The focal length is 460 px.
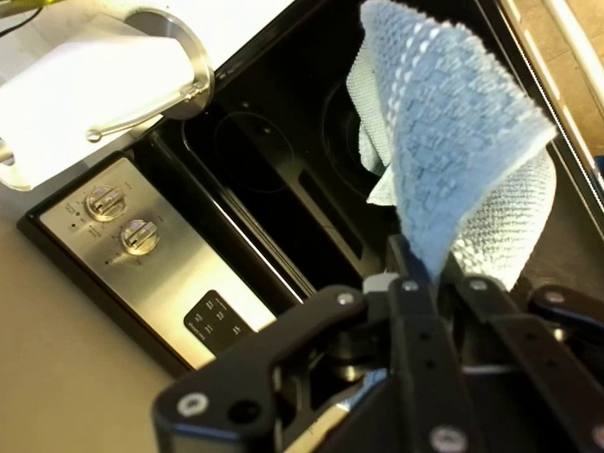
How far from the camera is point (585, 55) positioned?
22.04 inches

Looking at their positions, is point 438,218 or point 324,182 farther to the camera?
point 324,182

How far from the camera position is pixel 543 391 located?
79 millimetres

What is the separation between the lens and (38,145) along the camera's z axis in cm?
55.5

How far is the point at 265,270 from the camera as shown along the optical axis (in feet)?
2.747

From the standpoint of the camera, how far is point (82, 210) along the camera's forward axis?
26.79 inches

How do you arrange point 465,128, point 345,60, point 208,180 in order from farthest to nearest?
point 208,180 > point 345,60 > point 465,128

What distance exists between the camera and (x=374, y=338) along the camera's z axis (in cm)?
12.3

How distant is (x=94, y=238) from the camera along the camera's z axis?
2.219 feet

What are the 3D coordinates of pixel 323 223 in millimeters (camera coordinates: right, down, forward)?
(39, -6, 814)

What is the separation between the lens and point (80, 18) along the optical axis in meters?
0.751

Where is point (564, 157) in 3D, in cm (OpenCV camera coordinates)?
(34.3, -9.0, 58.0)

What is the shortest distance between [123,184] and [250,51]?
0.900ft

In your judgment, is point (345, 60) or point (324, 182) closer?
point (345, 60)

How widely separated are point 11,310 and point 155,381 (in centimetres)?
21.9

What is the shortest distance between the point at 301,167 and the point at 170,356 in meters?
0.352

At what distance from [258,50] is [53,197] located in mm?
358
